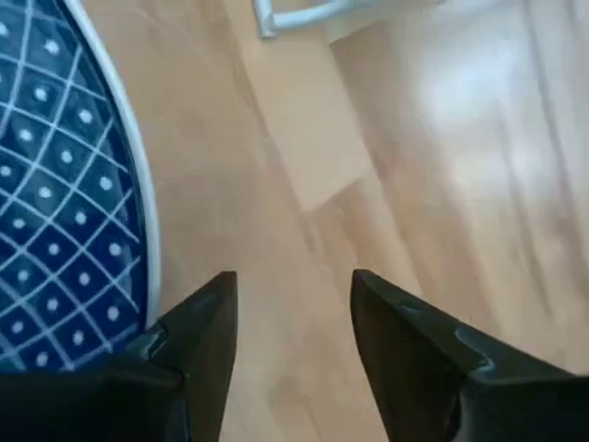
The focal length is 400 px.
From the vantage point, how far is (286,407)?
157mm

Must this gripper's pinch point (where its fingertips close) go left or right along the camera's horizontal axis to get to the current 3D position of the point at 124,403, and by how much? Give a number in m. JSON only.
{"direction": "left", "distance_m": 0.019}

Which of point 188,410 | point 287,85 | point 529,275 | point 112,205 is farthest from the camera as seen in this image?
point 529,275

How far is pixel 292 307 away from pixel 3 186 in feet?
0.344

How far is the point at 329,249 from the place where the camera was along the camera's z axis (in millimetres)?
162

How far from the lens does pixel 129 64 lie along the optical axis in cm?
11.7

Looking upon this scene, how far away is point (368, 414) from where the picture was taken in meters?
0.180

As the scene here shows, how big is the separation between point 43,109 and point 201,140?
0.156 feet

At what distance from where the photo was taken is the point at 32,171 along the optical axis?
0.356 ft

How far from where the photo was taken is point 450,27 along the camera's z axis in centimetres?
18.7

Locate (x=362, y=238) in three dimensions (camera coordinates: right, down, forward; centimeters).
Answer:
(2.8, 0.8, 17.0)

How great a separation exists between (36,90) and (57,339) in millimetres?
74

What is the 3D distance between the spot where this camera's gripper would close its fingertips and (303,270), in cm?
4.7

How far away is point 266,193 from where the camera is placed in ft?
0.476

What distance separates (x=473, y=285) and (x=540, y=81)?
0.385 feet

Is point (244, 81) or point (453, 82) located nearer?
point (244, 81)

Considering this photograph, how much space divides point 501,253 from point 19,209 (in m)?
0.220

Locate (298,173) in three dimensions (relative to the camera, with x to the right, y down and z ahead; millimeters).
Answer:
(1, -18, 152)

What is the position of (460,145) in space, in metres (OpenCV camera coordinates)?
(0.079, -0.036, 0.197)

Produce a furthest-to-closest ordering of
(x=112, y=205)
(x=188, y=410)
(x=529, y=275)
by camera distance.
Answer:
(x=529, y=275) > (x=112, y=205) > (x=188, y=410)

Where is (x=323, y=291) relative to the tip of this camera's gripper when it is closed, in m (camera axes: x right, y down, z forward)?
(0.010, 0.010, 0.052)

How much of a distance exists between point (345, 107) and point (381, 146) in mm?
24

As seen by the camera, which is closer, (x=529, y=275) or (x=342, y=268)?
(x=342, y=268)

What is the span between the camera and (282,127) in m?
0.147

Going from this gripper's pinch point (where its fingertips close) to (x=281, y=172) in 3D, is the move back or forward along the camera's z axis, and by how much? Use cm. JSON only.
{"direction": "forward", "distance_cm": 3.8}

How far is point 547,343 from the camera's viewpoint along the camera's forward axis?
0.249 meters
